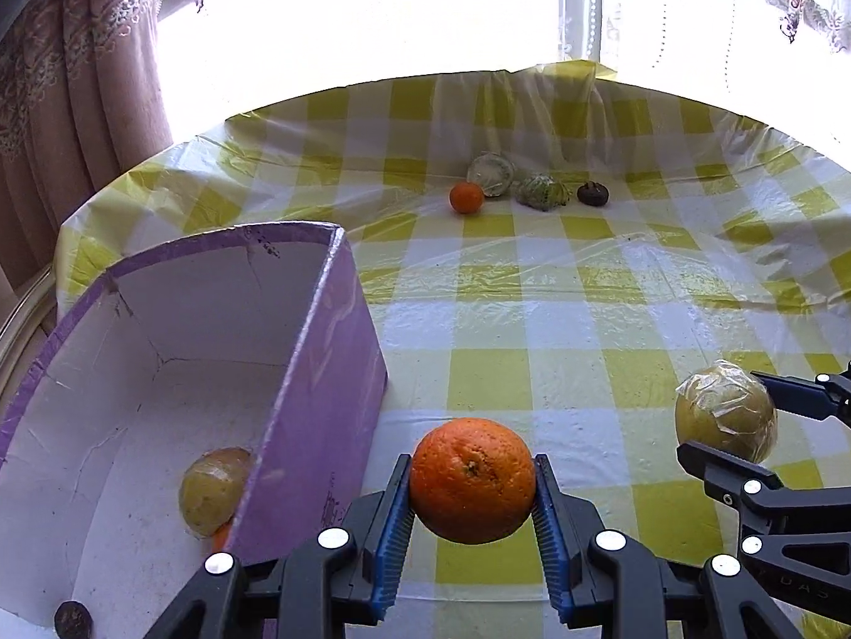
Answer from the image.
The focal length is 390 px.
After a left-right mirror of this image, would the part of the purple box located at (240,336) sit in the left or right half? Right
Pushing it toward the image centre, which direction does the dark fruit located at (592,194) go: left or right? Left
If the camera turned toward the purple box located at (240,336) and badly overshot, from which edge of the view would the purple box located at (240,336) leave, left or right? Right
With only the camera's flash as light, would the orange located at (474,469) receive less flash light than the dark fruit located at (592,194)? No
